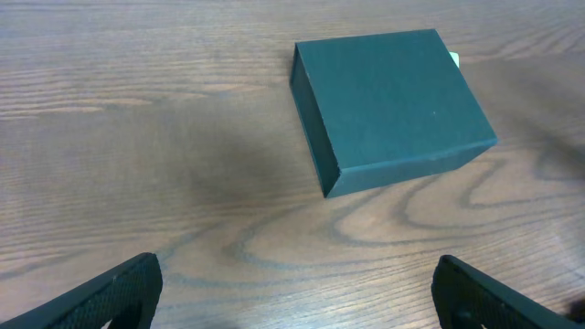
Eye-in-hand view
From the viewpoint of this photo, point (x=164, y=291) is 0.309 meters away.
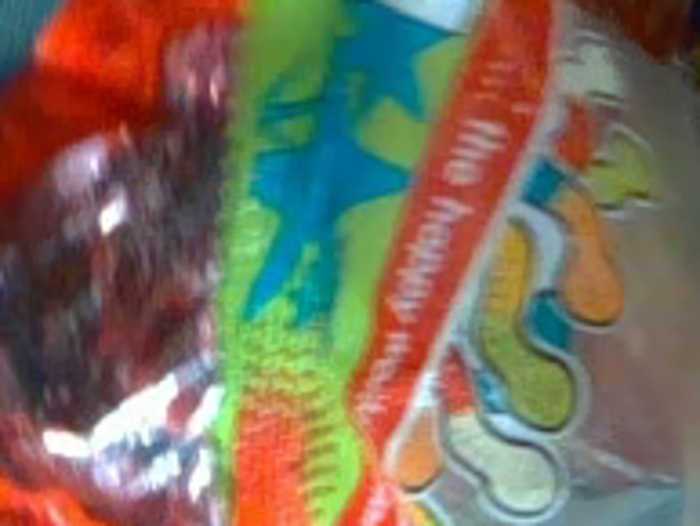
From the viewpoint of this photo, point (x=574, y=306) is 0.122 meters away.
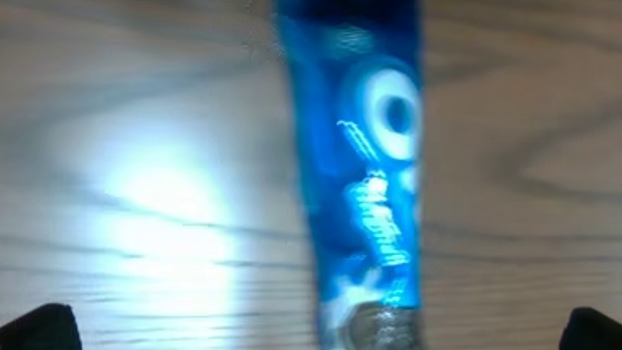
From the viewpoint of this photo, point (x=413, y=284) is 0.184 meters away.
